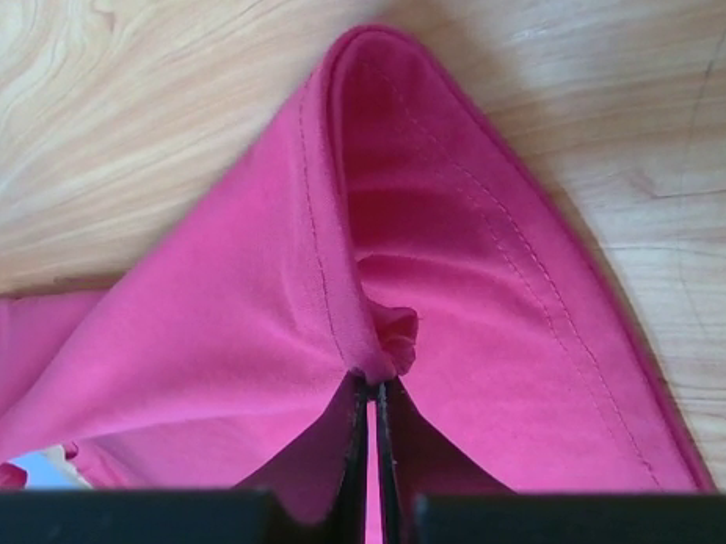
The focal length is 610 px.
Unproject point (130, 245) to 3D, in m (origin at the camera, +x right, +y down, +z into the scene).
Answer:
(-0.108, -0.012, 0.285)

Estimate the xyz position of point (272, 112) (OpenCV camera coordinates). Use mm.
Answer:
(-27, -48, 184)

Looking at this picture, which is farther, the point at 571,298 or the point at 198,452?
the point at 198,452

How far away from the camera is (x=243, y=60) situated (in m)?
0.177

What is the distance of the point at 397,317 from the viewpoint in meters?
0.169

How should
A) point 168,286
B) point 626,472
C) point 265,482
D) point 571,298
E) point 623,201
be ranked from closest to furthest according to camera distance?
point 265,482 < point 623,201 < point 571,298 < point 626,472 < point 168,286

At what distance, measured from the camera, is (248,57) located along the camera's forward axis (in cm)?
17.6

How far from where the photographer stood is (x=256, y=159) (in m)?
0.190

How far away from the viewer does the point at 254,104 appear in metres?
0.186

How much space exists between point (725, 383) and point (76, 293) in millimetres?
328

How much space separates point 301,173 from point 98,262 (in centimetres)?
19.3

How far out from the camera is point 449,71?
0.145 metres

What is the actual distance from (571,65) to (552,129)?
0.052 feet

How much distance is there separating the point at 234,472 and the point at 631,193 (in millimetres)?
329

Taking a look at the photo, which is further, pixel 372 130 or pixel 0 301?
pixel 0 301

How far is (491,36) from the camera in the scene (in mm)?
134

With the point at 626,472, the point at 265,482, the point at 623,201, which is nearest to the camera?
the point at 265,482

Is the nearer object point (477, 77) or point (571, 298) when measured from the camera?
point (477, 77)

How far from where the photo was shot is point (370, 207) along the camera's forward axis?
17.5 cm

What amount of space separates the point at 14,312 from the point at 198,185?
0.251 metres

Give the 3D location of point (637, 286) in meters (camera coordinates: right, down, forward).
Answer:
(0.070, 0.004, 0.154)

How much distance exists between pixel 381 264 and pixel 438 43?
6.6cm

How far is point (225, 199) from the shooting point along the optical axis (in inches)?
8.08
